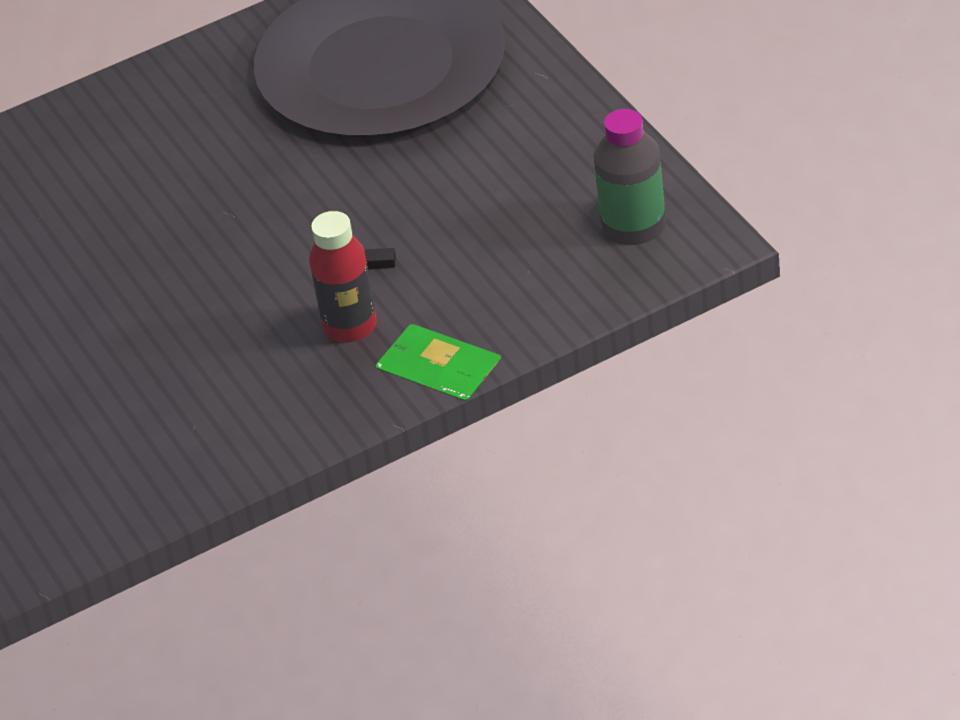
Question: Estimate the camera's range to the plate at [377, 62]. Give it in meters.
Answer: That's 2.79 meters.

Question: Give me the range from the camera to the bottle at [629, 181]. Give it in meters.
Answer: Around 2.54 meters.

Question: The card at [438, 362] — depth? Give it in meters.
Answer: The depth is 2.52 meters.

